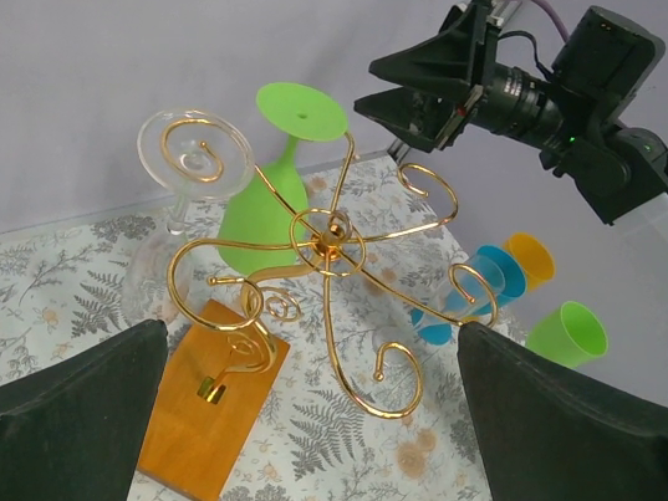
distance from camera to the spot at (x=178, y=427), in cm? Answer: 50.1
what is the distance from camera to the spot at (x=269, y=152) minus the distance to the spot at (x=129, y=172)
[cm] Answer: 15.9
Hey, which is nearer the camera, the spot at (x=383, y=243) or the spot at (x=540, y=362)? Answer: spot at (x=540, y=362)
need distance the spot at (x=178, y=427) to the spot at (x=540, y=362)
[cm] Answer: 47.6
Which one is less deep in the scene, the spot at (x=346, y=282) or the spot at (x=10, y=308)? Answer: spot at (x=10, y=308)
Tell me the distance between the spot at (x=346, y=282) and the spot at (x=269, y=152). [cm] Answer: 24.0
